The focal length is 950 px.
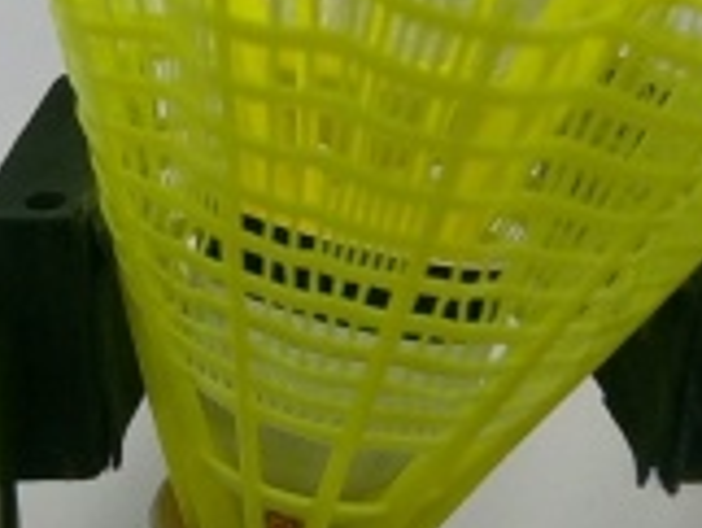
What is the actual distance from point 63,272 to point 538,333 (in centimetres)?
4.0

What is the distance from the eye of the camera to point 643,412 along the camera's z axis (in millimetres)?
96

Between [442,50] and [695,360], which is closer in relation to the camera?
[442,50]

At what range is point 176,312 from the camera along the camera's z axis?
74 mm

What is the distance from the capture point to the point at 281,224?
0.06 meters

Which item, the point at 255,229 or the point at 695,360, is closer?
the point at 255,229

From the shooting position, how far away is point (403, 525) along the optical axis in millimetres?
86

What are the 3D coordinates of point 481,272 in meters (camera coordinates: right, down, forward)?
(0.009, 0.000, 0.068)

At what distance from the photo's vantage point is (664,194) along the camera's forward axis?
0.06 meters

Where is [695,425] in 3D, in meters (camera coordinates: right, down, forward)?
(0.031, 0.015, 0.091)

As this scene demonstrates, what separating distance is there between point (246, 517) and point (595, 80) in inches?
1.91

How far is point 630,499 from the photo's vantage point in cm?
16.8

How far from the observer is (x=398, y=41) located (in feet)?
0.18

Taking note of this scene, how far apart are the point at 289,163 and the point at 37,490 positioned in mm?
143

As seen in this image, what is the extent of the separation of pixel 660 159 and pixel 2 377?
52 millimetres

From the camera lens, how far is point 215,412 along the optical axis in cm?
8.0

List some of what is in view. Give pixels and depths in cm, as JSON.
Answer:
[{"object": "shuttlecocks", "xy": [412, 189], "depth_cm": 6.0}]
